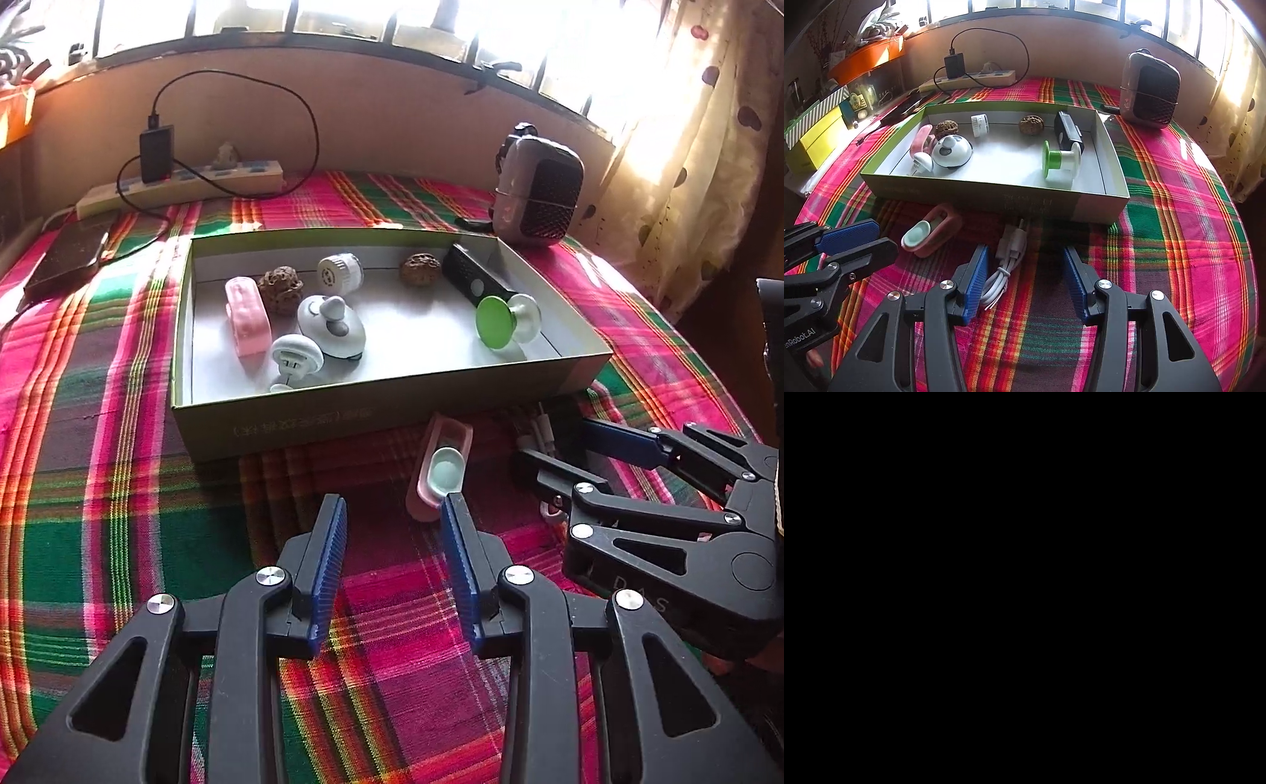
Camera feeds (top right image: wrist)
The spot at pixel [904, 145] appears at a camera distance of 0.196 m.
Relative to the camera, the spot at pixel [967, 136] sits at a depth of 0.218 m.
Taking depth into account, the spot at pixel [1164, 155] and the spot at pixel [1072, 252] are 0.233 m apart.
